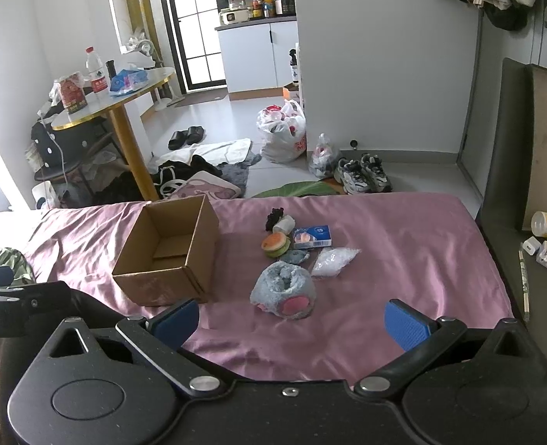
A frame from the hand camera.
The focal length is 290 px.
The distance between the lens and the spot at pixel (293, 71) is 59.1 in.
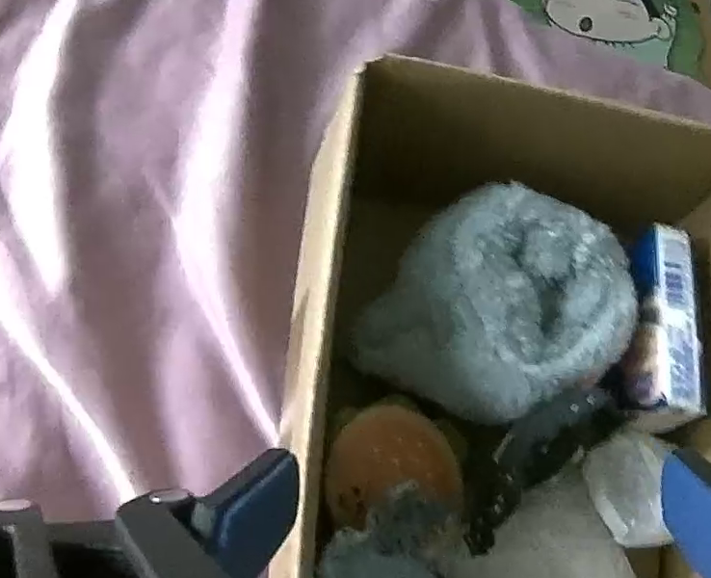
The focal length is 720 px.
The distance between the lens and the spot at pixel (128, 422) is 9.7 in.
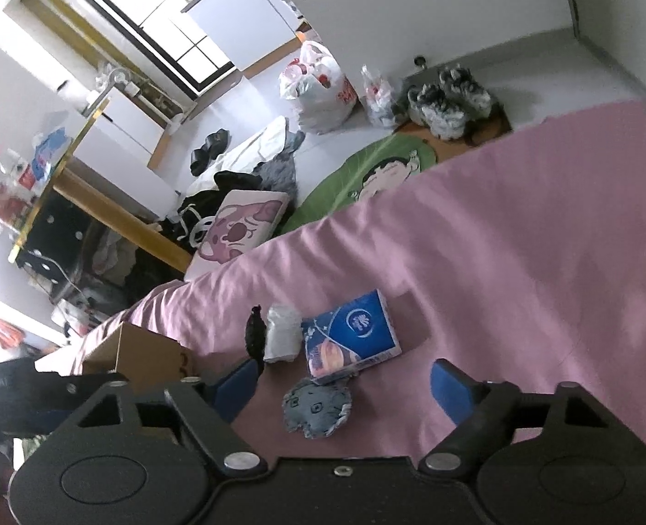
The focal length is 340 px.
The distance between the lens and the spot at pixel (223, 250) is 40.0 in.
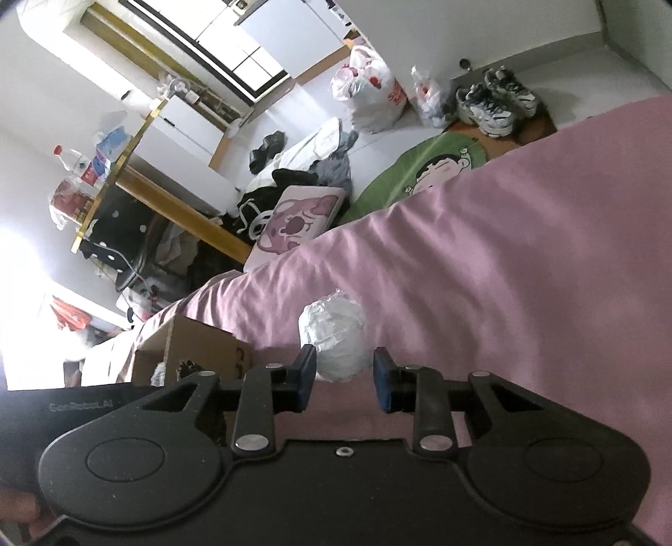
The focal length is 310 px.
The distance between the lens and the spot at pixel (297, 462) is 2.0 in.
